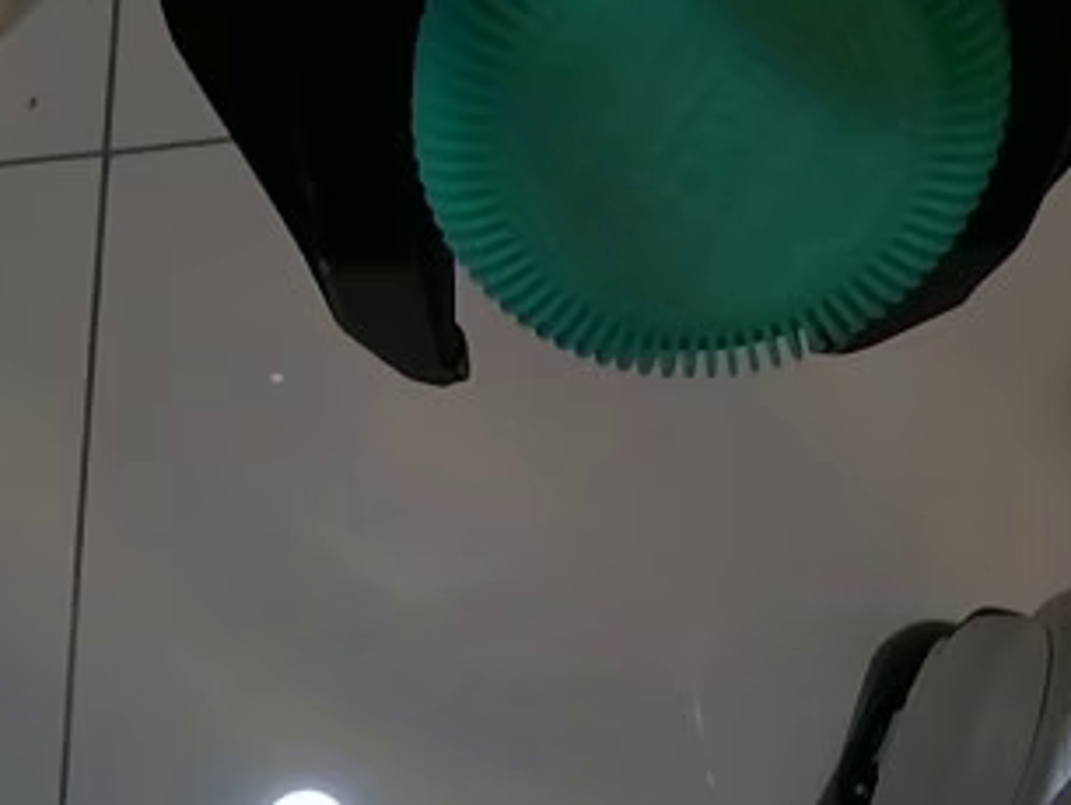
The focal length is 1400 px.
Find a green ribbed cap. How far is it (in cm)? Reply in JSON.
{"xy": [712, 47], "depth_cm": 6.7}
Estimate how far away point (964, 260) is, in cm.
8.6
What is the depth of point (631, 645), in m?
0.607
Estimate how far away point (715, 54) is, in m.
0.067
